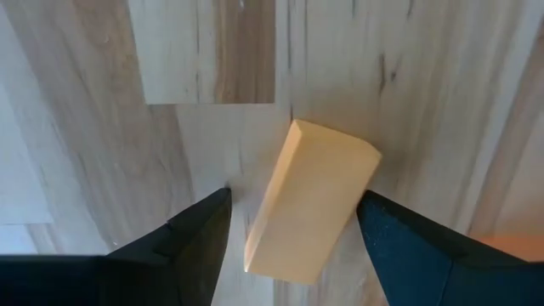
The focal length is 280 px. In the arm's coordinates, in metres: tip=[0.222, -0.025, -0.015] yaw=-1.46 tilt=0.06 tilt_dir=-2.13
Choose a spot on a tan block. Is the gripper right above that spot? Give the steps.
Tan block: at (312, 202)
Where the gripper would land: (299, 203)
Error right in the picture ≈ 0.003 m
Error up in the picture ≈ 0.008 m
Picture right, in the arm's axes = (cos(yaw), sin(yaw)) = (cos(-1.46), sin(-1.46)) = (0.111, -0.994)
Picture up, in the arm's axes = (-sin(yaw), cos(yaw)) = (0.994, 0.111)
Move = error right × picture right + error up × picture up = 0.003 × (0.111, -0.994) + 0.008 × (0.994, 0.111) = (0.008, -0.002) m
Target = tip + move = (0.222, -0.025) + (0.008, -0.002) = (0.230, -0.027) m
Length of the move = √(0.008² + (-0.002)²) = 0.008 m
Lined up (within 0.02 m)? 0.008 < 0.02, so yes
